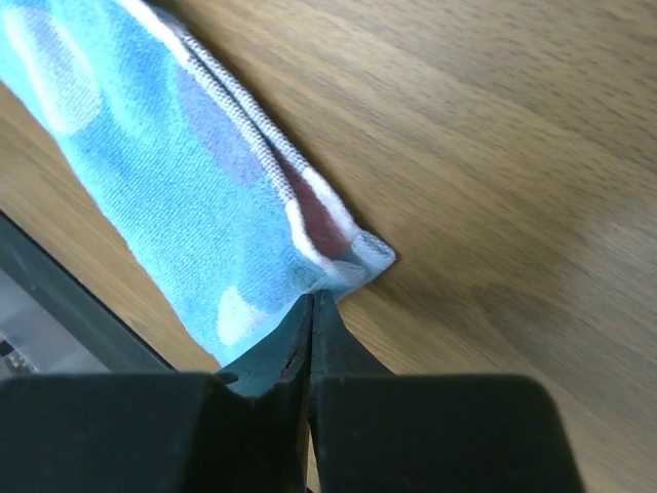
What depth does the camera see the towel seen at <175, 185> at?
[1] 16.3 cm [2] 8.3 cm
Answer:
1
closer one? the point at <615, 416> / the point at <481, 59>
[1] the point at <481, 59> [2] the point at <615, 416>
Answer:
1
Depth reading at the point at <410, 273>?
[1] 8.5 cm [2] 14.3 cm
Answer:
2
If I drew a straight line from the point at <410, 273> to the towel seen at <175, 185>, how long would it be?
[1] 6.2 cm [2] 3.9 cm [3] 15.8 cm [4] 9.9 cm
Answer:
4
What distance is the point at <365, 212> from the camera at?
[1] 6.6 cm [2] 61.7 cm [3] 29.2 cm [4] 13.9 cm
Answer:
4
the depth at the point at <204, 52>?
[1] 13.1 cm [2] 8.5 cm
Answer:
1
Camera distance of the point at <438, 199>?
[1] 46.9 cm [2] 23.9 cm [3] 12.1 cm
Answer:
3
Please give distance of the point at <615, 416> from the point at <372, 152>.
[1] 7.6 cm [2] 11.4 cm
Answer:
2
